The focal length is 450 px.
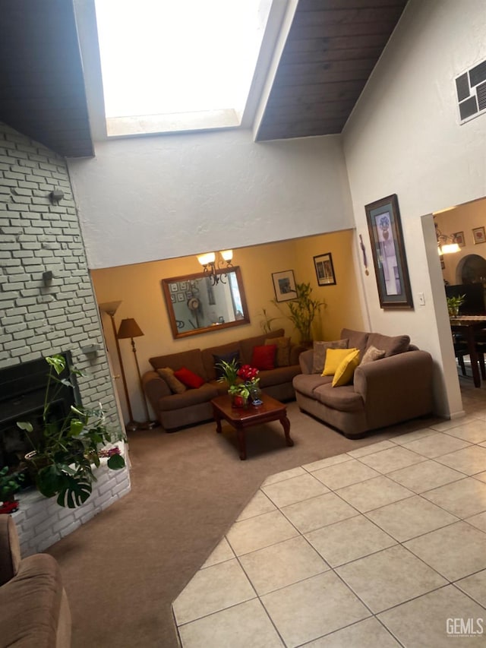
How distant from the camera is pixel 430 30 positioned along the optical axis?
11.5 feet

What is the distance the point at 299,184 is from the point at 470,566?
3.91 m

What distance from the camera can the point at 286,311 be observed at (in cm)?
712

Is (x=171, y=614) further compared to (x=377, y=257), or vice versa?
(x=377, y=257)

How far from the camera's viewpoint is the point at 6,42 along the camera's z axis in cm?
290

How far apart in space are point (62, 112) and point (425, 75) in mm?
2969

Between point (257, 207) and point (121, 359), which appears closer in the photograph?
point (257, 207)

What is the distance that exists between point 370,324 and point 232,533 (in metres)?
3.16

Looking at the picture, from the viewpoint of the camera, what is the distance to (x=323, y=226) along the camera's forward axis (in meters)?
5.11

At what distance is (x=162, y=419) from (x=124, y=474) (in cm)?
169

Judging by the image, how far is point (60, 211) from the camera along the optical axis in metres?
4.15

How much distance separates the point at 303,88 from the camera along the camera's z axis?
427 centimetres

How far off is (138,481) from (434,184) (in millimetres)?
3783

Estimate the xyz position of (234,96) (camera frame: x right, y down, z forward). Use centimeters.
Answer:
(-9, -237, 470)

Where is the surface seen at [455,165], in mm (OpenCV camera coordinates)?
(1679, -1255, 3559)

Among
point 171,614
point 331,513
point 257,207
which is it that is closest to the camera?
point 171,614

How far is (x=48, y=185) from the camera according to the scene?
4.05 metres

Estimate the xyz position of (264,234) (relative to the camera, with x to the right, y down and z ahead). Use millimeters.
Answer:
(236, -977, 4906)

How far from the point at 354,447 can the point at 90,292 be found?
2920mm

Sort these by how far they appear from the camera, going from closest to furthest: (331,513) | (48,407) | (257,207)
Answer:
(331,513)
(48,407)
(257,207)

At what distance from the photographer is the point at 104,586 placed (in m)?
2.74

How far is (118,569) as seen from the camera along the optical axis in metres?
2.90

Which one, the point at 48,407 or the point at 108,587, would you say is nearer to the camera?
the point at 108,587
